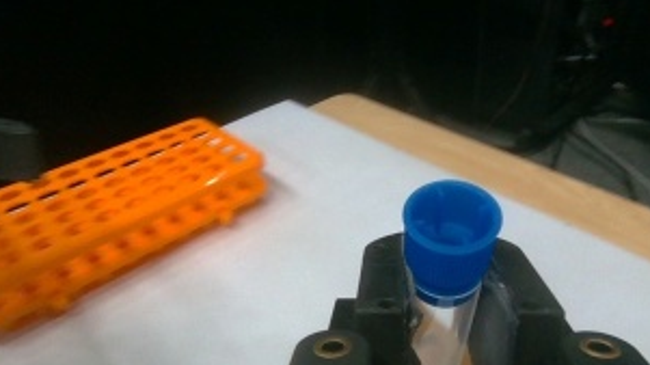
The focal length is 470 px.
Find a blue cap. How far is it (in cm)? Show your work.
Pixel: (452, 212)
Opposite edges: (453, 182), (453, 296)
Apparent span = 296 − 182 = 114 px
Physical span ≈ 1.8 cm
Depth = focal length × physical span ÷ apparent span = 470 × 1.8 ÷ 114 = 7.4 cm
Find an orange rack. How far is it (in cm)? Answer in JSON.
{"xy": [50, 234], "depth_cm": 33.5}
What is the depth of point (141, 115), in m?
1.019
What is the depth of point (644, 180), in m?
1.569
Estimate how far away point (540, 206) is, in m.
0.449
